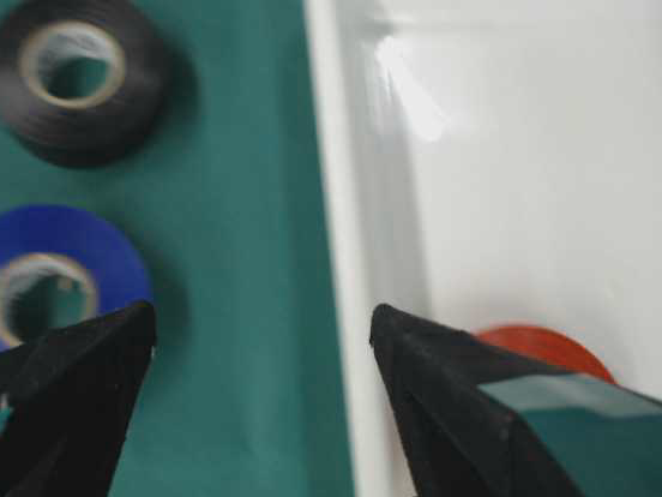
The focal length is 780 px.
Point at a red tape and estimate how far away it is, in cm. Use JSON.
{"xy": [541, 348], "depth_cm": 27.2}
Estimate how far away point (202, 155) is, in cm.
31.2
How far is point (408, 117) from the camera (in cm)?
31.9
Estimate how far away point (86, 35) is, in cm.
30.6
